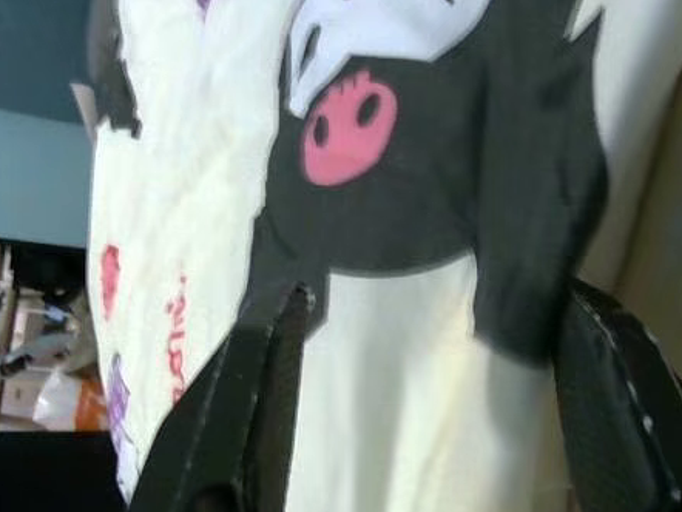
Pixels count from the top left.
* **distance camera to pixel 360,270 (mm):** 173
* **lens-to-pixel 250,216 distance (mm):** 247
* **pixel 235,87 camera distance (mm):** 306
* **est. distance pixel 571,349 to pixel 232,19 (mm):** 294
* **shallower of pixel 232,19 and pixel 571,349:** pixel 571,349
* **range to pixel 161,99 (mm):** 486
